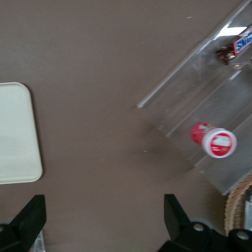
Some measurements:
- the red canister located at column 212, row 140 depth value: 14.6 in
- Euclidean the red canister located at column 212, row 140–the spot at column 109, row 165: 11.2 in
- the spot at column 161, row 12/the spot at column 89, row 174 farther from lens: the spot at column 89, row 174
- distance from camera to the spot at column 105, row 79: 19.8 in
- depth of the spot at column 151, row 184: 22.5 in
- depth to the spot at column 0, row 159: 20.8 in
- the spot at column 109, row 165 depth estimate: 21.8 in
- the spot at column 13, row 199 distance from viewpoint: 22.0 in
